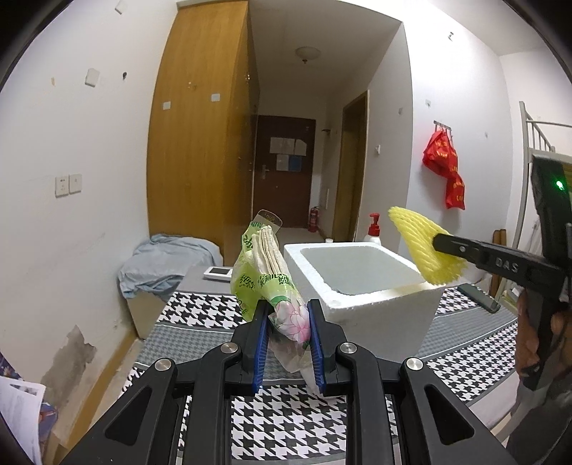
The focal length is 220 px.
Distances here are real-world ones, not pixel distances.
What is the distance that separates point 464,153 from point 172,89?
92.23 inches

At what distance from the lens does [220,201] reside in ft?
4.634

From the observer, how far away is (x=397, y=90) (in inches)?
51.18

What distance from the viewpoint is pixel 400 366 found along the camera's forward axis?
2.68 inches

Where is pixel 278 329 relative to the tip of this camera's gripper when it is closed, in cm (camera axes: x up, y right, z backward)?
(-0.4, -0.4, 3.1)

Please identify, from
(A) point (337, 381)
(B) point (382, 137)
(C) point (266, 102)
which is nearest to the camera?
(A) point (337, 381)

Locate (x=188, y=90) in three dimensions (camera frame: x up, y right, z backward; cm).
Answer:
(109.2, -68.5, -110.8)

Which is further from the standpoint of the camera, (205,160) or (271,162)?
(271,162)

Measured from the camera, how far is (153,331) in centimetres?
33.1

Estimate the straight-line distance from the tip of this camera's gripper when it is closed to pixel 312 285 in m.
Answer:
0.097

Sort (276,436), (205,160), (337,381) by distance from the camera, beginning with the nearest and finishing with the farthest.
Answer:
1. (337,381)
2. (276,436)
3. (205,160)

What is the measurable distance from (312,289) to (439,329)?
1.201 ft

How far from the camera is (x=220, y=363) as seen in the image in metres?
0.070

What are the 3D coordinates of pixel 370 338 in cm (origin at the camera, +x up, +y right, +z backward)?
(-9.6, 8.9, -21.0)

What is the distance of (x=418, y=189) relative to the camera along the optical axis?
53.76 inches

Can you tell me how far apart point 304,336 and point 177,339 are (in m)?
0.326

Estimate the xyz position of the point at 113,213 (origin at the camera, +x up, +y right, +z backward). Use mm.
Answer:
(204, -992, -956)

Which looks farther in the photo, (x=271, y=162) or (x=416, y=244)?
(x=271, y=162)

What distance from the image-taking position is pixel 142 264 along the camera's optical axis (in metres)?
1.084

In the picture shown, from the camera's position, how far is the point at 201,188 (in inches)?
53.85

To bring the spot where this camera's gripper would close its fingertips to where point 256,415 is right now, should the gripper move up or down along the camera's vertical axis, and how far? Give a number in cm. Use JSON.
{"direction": "down", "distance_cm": 17.3}

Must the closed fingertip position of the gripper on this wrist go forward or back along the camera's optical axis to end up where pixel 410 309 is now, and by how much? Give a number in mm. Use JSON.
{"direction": "forward", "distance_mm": 85}

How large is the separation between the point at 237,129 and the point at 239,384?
194.5cm

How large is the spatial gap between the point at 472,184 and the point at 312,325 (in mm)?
2155

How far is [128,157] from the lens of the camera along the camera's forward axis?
100.5 centimetres

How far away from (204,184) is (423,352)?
1.460 metres

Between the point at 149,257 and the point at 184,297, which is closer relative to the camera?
the point at 184,297
